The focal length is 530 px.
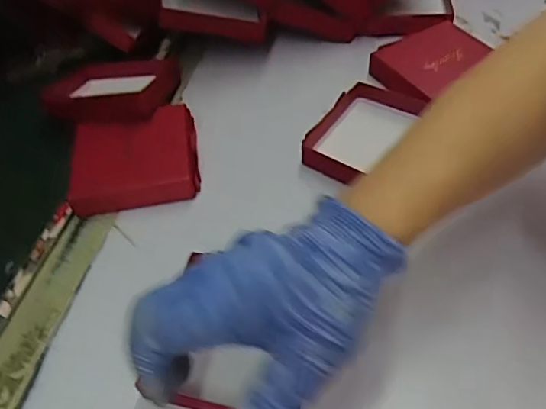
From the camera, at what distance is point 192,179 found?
1.284ft

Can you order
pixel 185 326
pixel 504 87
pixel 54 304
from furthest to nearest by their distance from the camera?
1. pixel 54 304
2. pixel 504 87
3. pixel 185 326

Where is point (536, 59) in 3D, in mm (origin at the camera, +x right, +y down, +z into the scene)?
(141, -78, 282)

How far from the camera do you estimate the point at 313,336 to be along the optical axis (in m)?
0.217

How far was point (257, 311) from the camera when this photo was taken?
8.54 inches

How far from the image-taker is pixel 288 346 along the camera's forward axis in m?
0.216

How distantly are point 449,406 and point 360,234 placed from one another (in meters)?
0.131

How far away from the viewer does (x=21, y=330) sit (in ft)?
1.119

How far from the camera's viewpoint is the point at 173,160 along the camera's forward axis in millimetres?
398

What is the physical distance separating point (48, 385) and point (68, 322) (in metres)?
0.042

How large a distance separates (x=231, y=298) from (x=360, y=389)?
0.128 m

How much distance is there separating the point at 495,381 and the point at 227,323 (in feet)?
0.574

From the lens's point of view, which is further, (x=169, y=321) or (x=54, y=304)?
(x=54, y=304)

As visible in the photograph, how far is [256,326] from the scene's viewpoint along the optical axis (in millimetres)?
216

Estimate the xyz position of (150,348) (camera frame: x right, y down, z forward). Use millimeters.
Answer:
(-51, 60, 219)

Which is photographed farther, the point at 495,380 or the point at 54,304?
the point at 54,304

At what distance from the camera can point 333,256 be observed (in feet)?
0.754

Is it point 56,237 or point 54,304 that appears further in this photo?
point 56,237

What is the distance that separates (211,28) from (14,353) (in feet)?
0.959

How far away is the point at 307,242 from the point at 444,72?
279 mm

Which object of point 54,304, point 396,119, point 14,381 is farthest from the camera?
point 396,119

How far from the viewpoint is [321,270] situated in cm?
22.6

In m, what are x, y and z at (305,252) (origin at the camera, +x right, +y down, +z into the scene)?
(0.014, 0.021, 0.232)
